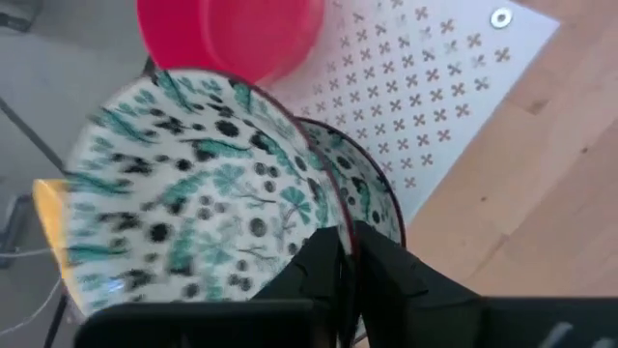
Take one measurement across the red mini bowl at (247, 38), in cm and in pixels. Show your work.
Real span ~ 11.5 cm
Opposite edges: (144, 41), (315, 41)
Apparent span = 315 - 144 = 171 px
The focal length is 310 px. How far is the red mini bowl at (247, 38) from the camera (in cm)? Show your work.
Depth = focal length * real span / apparent span = 310 * 11.5 / 171 = 20.8 cm
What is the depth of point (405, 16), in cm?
18.1
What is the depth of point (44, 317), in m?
2.123
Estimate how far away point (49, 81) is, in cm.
197.4
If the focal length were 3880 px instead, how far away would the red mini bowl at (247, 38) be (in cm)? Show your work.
Depth = focal length * real span / apparent span = 3880 * 11.5 / 171 = 260.9 cm
